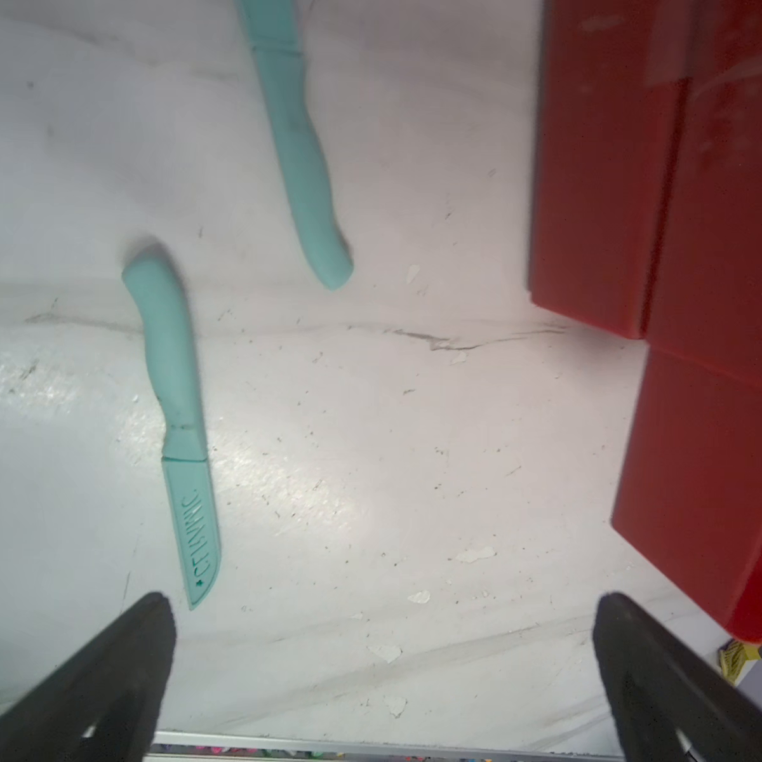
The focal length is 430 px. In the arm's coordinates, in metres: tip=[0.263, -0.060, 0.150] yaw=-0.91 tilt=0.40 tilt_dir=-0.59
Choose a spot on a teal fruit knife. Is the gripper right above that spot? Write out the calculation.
Teal fruit knife: at (152, 281)
Where the gripper would land: (289, 393)
Error right in the picture: about -0.051 m
Error up in the picture: about 0.055 m
Picture right, in the arm's axes = (cos(yaw), sin(yaw)) = (cos(-0.91), sin(-0.91)) = (0.614, -0.790)
Picture up, in the arm's axes = (-sin(yaw), cos(yaw)) = (0.790, 0.614)
Move = error right * picture right + error up * picture up = -0.051 * (0.614, -0.790) + 0.055 * (0.790, 0.614) = (0.012, 0.074) m
Target = tip + move = (0.263, -0.060) + (0.012, 0.074) = (0.275, 0.014) m
Distance to move = sqrt(0.012^2 + 0.074^2) = 0.075 m
Lined up (within 0.02 m)? 0.075 >= 0.02, so no
